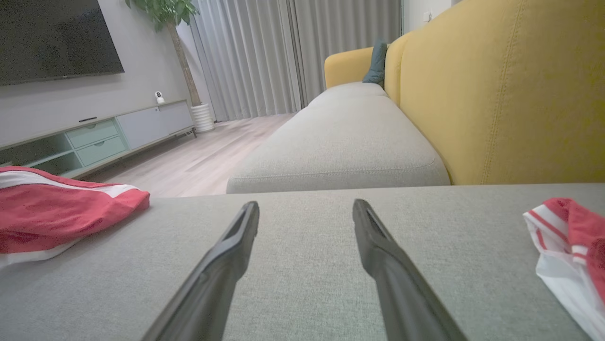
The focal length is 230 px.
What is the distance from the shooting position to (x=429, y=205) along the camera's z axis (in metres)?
0.29

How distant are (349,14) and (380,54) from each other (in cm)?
154.7

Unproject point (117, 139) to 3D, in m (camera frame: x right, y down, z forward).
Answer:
(-1.684, -0.449, 2.076)

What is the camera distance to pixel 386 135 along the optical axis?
0.64m

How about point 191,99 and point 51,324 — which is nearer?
point 51,324

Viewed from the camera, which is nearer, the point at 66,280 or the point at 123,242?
the point at 66,280

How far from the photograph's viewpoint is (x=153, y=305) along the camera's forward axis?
0.21 m

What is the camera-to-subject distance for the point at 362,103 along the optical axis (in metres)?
1.14

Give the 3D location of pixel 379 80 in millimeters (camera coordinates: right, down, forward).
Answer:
(696, -979, 2088)

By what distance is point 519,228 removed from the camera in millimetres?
225

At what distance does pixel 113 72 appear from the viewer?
231.5 centimetres

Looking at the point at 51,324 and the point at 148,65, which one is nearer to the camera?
the point at 51,324

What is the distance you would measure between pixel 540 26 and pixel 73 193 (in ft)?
2.46

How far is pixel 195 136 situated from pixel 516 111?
10.770 ft

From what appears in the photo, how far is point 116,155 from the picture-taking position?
2.07 metres

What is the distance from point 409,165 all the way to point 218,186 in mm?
1205

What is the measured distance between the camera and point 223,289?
0.07 m
